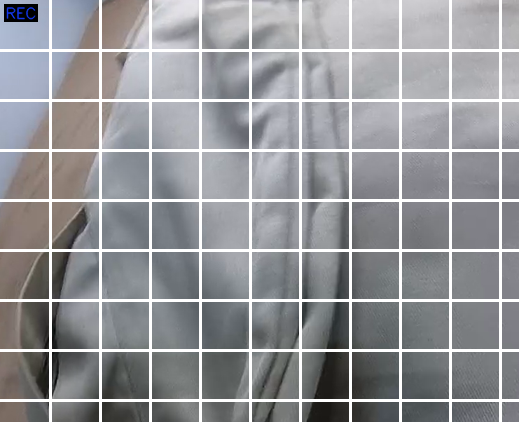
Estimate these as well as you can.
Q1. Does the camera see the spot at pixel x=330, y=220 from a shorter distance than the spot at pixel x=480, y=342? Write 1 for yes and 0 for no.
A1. 0

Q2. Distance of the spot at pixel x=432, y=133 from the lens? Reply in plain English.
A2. Looks like 13.4 centimetres.

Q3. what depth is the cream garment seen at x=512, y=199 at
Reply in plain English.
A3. The cream garment seen at x=512, y=199 sits about 11.2 centimetres away.

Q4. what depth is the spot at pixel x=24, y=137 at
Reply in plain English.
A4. Estimated at 46.1 centimetres.

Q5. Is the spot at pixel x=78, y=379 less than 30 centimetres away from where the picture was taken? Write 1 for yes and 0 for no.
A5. 1

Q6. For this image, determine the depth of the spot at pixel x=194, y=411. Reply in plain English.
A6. About 11.5 centimetres.

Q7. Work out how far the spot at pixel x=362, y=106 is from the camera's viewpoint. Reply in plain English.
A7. It's roughly 15.7 centimetres from the lens.

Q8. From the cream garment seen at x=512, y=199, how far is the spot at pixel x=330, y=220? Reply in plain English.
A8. approx 5.6 centimetres

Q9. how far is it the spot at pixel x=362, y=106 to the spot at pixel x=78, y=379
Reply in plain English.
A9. The distance is about 14.4 centimetres.

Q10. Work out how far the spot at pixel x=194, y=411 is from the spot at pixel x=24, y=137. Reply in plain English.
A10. 46.0 centimetres

